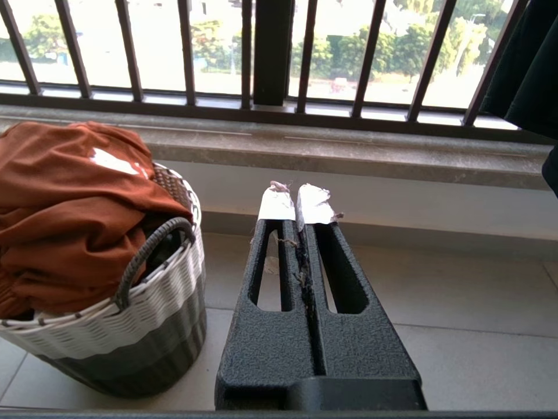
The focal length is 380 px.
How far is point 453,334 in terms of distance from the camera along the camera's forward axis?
852mm

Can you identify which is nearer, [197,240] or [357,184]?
[197,240]

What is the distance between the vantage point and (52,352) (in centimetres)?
49.5

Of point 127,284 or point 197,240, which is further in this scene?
point 197,240

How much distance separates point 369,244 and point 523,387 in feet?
1.446

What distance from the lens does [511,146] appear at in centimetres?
89.3

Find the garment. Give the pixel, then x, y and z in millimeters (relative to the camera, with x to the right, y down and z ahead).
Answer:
(39, 198), at (-295, -13, 456)

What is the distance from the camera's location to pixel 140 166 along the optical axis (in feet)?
1.985

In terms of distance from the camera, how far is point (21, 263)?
1.442 feet

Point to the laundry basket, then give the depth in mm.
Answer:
(121, 338), 511 mm

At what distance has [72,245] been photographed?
1.434 feet

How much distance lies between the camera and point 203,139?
34.32 inches

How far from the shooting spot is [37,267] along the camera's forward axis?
43.6 cm

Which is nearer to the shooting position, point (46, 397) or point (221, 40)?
point (46, 397)

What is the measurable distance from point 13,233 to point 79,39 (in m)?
0.579

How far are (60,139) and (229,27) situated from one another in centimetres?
46.5

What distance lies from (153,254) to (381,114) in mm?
616

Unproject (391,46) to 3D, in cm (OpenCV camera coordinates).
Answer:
(23.7, -34.2, 80.6)

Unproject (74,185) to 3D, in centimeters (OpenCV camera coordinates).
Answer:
(-26.1, -3.0, 47.5)
